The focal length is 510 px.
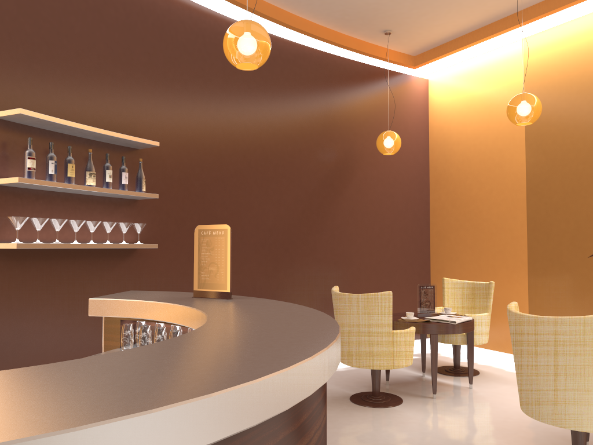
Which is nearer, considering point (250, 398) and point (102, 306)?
point (250, 398)

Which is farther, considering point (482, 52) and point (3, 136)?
point (482, 52)

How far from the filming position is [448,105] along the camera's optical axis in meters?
7.10

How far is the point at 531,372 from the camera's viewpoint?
3093mm

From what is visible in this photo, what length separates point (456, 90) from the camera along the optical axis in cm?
699

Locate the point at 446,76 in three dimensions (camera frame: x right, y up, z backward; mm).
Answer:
(2087, 2023, -7133)

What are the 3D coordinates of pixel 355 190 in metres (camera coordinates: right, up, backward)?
(0.75, 0.41, -6.59)

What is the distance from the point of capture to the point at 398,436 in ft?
12.4

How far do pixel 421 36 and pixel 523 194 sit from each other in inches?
90.7

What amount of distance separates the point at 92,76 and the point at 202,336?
3202 millimetres

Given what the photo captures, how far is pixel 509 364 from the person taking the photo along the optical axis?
6.08 meters

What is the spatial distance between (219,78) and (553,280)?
4.26 meters

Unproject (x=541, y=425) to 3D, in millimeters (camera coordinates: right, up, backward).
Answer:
(1912, -1582, -4014)

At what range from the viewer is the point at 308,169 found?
20.1 ft

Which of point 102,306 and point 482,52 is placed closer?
point 102,306

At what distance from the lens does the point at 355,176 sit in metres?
6.59

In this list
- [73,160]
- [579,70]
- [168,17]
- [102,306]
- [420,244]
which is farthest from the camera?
[420,244]

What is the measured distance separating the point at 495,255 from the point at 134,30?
4.81m

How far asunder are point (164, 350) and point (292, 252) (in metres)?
4.50

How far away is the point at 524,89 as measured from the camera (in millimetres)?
6106

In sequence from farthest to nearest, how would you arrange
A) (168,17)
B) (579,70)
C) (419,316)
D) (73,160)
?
(579,70) → (419,316) → (168,17) → (73,160)

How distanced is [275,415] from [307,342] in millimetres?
389

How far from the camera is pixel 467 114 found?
6.82 m
